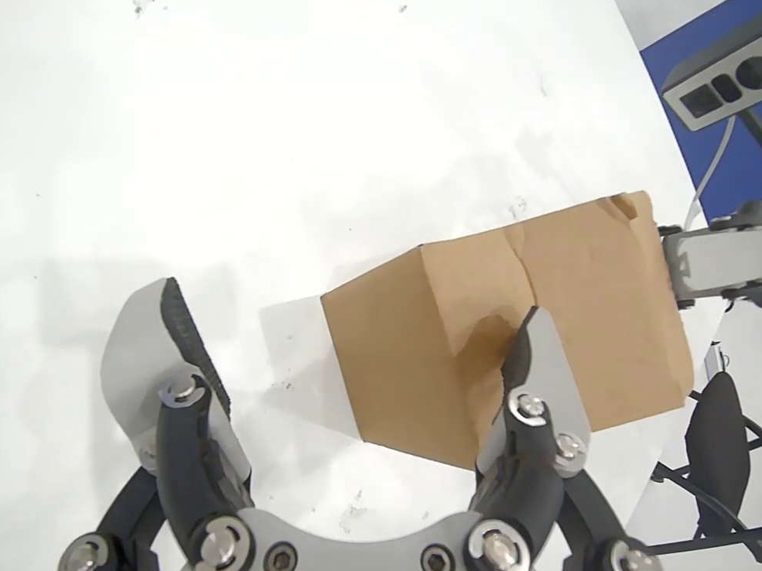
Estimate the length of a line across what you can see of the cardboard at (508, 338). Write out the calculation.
Physical size ≈ 14.1 cm
Edge pixels: (346, 385), (672, 292)
Size in pixels = √((672 - 346)² + (385 - 292)²) = 339 px
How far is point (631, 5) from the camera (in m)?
2.439
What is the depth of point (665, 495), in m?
1.611
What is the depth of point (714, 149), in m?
1.016
